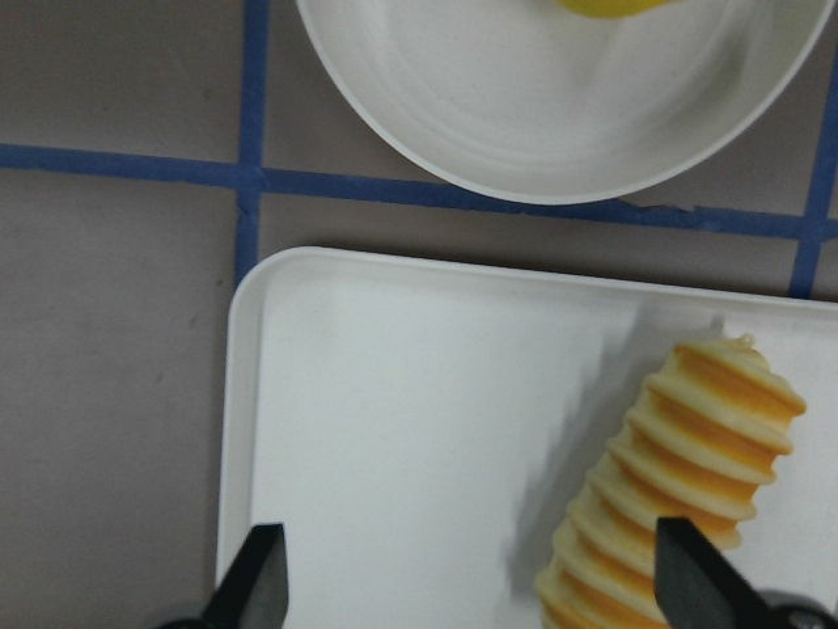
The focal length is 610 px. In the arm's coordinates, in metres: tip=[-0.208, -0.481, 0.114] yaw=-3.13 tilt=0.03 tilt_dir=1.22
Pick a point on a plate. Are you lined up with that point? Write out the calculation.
Plate: pixel (528, 101)
Going straight down, the gripper lands at: (451, 405)
Gap right in the picture: about 0.032 m
Gap up in the picture: about 0.130 m
Picture right, in the arm's axes = (cos(yaw), sin(yaw)) = (cos(-3.13), sin(-3.13)) = (-1.000, -0.012)
Picture up, in the arm's axes = (-sin(yaw), cos(yaw)) = (0.012, -1.000)
Move = gap right * picture right + gap up * picture up = 0.032 * (-1.000, -0.012) + 0.130 * (0.012, -1.000) = (-0.030, -0.130) m
Goal = tip + move = (-0.208, -0.481) + (-0.030, -0.130) = (-0.238, -0.611) m
Length of the move = sqrt((-0.030)^2 + (-0.130)^2) = 0.133 m
Lined up (within 0.02 m)? 0.133 >= 0.02, so no
